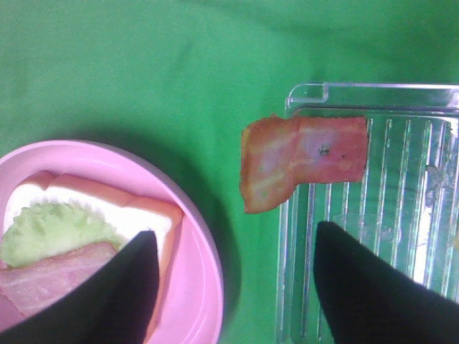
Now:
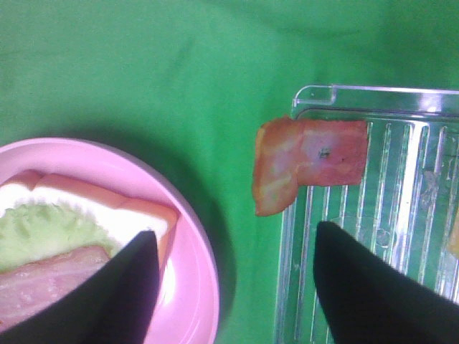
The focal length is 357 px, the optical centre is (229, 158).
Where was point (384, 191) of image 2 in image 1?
[387, 188]
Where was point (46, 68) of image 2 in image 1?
[56, 73]
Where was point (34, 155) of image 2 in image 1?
[46, 156]
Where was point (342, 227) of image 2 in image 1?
[344, 225]
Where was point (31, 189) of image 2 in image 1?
[44, 189]
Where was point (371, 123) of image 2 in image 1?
[371, 119]
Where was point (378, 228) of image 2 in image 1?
[381, 225]
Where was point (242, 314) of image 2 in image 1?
[248, 309]
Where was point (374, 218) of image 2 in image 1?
[377, 215]
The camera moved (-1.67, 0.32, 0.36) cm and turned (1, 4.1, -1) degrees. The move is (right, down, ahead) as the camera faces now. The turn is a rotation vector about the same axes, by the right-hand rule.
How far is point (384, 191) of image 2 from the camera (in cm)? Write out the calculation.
Match in image 1: (387, 188)
Lens distortion: small
Without the rotation = (387, 188) rotated by (-1, -4.1, 1) degrees = (357, 196)
Shift in x = 357 - 384 = -27 px
Pixels from centre = 357 - 229 = 128 px
Depth = (focal length * move right - pixels from centre * move ahead) / shift = (357 * (-1.67) - 128 * 0.36) / (-27) = (-596.19 - 46.08) / (-27) = -642.27 / (-27) = 23.8 cm
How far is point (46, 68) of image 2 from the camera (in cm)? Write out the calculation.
Match in image 1: (56, 73)
Lens distortion: small
Without the rotation = (56, 73) rotated by (-1, -4.1, 1) degrees = (26, 73)
Shift in x = 26 - 46 = -20 px
Pixels from centre = 26 - 229 = -203 px
Depth = (focal length * move right - pixels from centre * move ahead) / shift = (357 * (-1.67) - (-203) * 0.36) / (-20) = (-596.19 - (-73.08)) / (-20) = -523.11 / (-20) = 26.2 cm
